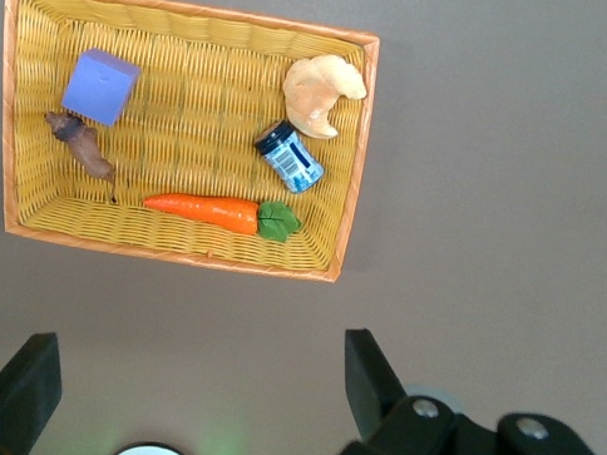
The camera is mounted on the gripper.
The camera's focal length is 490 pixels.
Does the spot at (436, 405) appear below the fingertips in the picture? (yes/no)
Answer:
Yes.
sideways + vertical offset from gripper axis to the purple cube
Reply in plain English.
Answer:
Move 12.6 cm left and 10.6 cm up.
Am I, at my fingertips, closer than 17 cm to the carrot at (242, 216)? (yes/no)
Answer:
No
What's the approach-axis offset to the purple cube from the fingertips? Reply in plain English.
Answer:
About 36.6 cm along the axis.
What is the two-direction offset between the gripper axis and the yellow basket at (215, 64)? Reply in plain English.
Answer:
You'd move 1.0 cm left and 12.5 cm up.
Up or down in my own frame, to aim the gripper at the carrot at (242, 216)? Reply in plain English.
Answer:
Go down.
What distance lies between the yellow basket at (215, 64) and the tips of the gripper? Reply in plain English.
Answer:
Roughly 44.1 cm.
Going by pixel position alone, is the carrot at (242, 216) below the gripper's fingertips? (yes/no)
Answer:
No.
